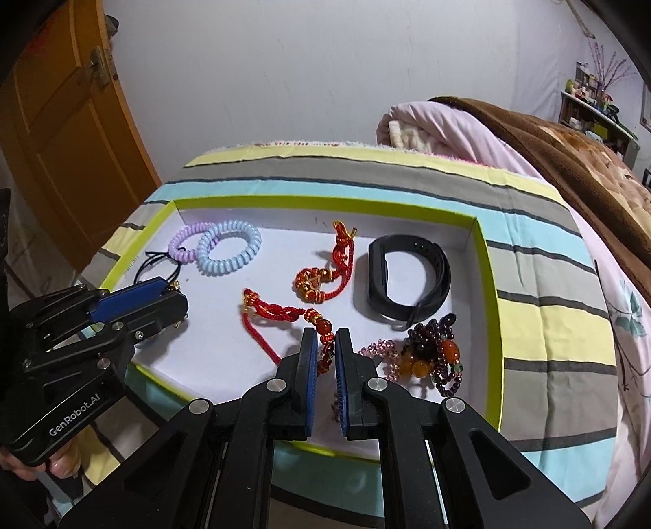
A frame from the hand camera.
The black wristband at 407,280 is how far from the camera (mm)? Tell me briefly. Maybe 160 millimetres.
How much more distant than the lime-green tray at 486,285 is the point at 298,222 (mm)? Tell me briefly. Roughly 78 millimetres.
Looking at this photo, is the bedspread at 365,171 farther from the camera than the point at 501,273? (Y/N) Y
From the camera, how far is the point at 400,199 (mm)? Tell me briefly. The depth is 219 millimetres.
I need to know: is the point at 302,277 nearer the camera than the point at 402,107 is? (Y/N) Y
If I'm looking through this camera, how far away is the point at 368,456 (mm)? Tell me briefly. Depth: 89 millimetres.
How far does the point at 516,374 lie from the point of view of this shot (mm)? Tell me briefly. That's 108 millimetres.
